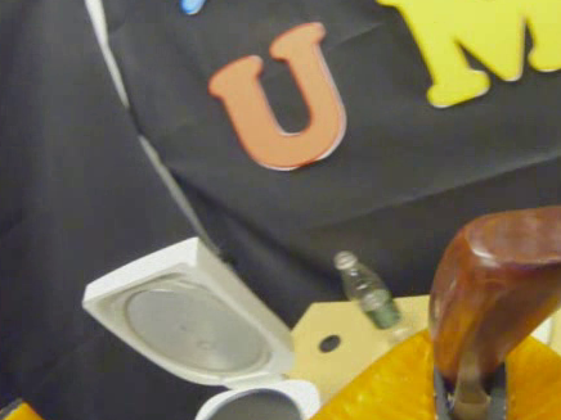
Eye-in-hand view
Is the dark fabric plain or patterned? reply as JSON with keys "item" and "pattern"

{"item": "dark fabric", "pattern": "plain with some creases"}

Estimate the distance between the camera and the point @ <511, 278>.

6.5 centimeters

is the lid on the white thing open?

Yes, it's open.

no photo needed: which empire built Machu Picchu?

The Inca Empire built Machu Picchu in the 15th century.

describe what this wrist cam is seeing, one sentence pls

A tilted view of a dark cloth with colorful cut-out letters on it, plus an open white lidded object, a clear bottle with a green label, and a glossy brown handle-like thing over something orange-yellow in front.

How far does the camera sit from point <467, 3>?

56.3 centimeters

